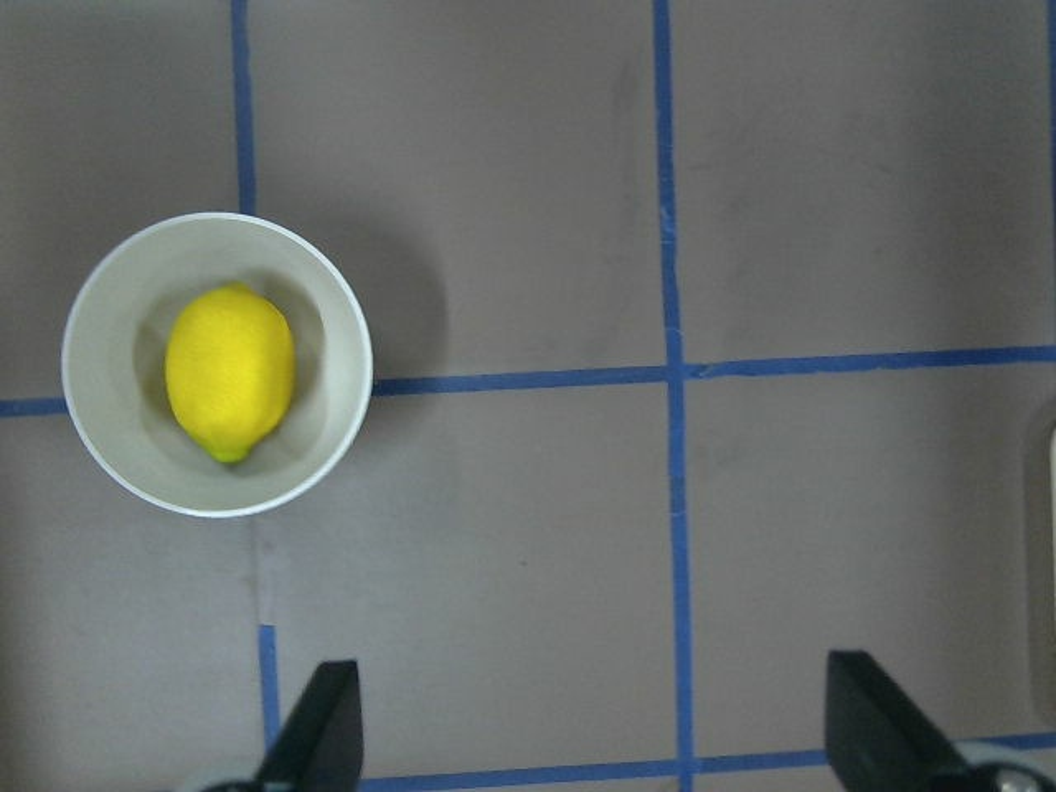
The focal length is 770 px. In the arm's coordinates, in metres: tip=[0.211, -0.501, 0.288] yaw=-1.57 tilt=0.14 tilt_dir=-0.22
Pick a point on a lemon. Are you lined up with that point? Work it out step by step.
Lemon: at (228, 353)
Going straight down, the gripper lands at: (538, 508)
Error right in the image ≈ -0.156 m
Error up in the image ≈ 0.089 m
Image right, in the arm's axes = (cos(yaw), sin(yaw)) = (cos(-1.57), sin(-1.57)) = (0.001, -1.000)
Image up, in the arm's axes = (-sin(yaw), cos(yaw)) = (1.000, 0.001)
Move = error right · image right + error up · image up = -0.156 · (0.001, -1.000) + 0.089 · (1.000, 0.001) = (0.089, 0.156) m
New position = tip + move = (0.211, -0.501) + (0.089, 0.156) = (0.300, -0.345) m
Length of the move = √(0.089² + 0.156²) = 0.180 m
Lined up (within 0.02 m)? 0.180 ≥ 0.02, so no
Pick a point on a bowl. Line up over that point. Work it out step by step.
Bowl: at (129, 301)
Going straight down, the gripper lands at: (538, 508)
Error right in the image ≈ -0.211 m
Error up in the image ≈ 0.119 m
Image right, in the arm's axes = (cos(yaw), sin(yaw)) = (cos(-1.57), sin(-1.57)) = (0.001, -1.000)
Image up, in the arm's axes = (-sin(yaw), cos(yaw)) = (1.000, 0.001)
Move = error right · image right + error up · image up = -0.211 · (0.001, -1.000) + 0.119 · (1.000, 0.001) = (0.119, 0.211) m
New position = tip + move = (0.211, -0.501) + (0.119, 0.211) = (0.330, -0.290) m
Length of the move = √(0.119² + 0.211²) = 0.242 m
Lined up before the move (within 0.02 m)? 0.242 ≥ 0.02, so no
